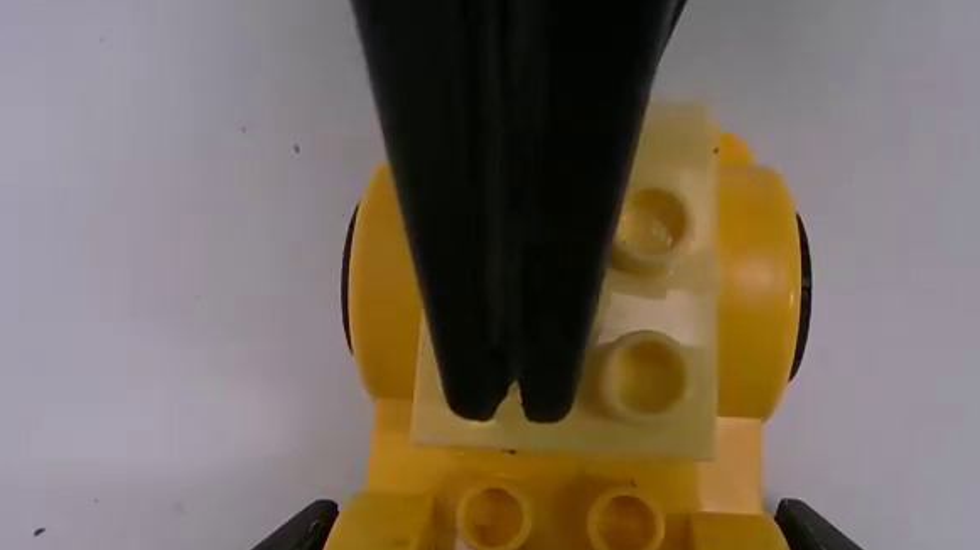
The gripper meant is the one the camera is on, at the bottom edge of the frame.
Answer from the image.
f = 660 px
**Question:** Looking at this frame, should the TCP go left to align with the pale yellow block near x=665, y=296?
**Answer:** no

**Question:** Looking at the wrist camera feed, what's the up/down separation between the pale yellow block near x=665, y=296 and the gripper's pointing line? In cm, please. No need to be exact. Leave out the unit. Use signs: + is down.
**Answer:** -4

